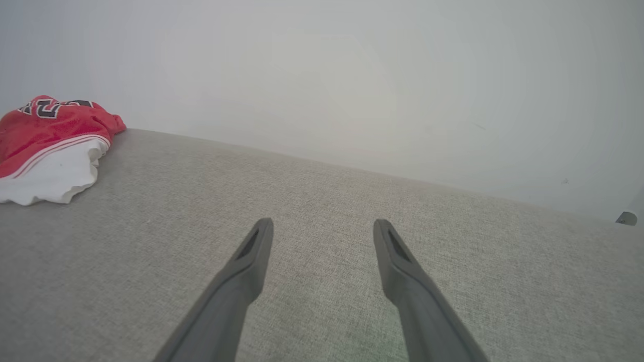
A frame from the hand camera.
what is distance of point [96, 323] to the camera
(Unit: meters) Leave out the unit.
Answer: 0.13
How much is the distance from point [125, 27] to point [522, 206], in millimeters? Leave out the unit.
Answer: 771
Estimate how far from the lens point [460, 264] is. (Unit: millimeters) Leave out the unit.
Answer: 174
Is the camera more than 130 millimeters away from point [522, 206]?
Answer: yep
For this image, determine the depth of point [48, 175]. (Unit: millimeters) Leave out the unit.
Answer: 245
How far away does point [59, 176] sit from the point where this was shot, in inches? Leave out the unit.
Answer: 10
